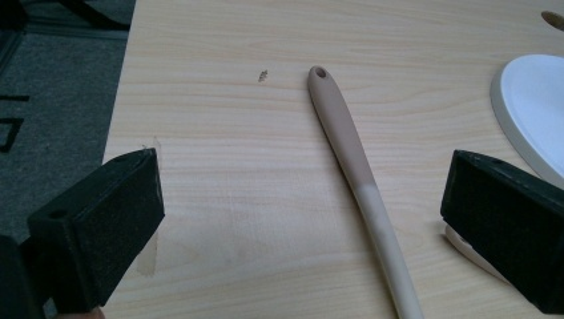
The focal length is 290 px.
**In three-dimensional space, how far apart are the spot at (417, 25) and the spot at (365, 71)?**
122mm

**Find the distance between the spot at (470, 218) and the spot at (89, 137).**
1064mm

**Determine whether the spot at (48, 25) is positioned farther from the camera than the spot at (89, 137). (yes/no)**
yes

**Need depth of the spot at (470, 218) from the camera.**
85mm

